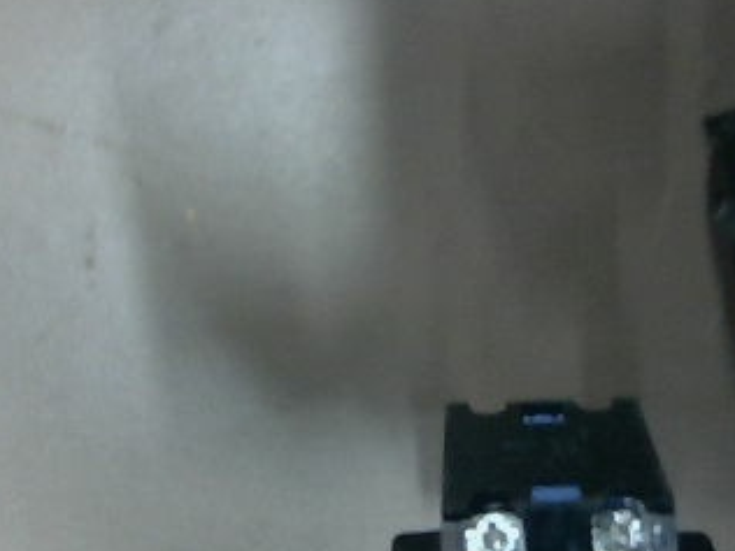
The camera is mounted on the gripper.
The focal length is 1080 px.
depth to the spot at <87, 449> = 18.9 cm.
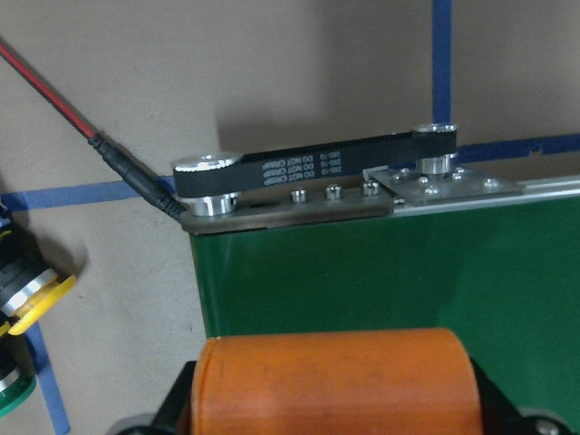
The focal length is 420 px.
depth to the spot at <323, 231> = 16.2 cm.
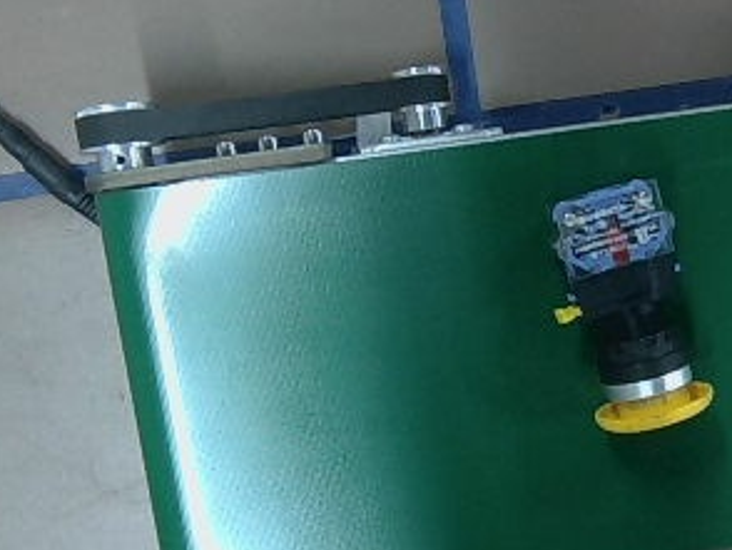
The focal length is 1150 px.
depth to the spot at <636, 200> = 37.1 cm.
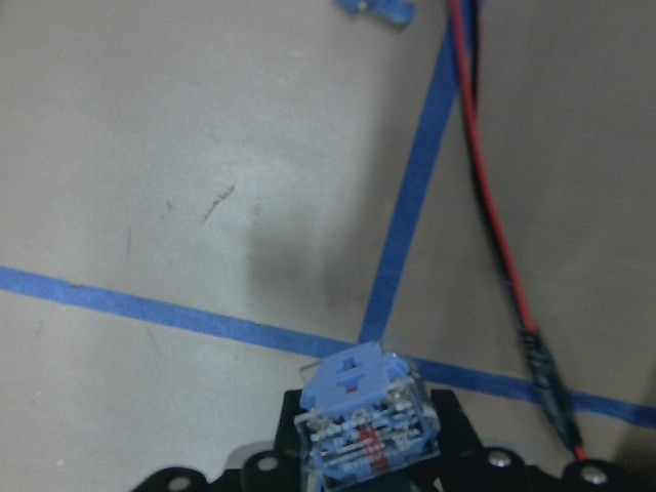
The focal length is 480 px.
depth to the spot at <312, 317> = 19.2 cm.
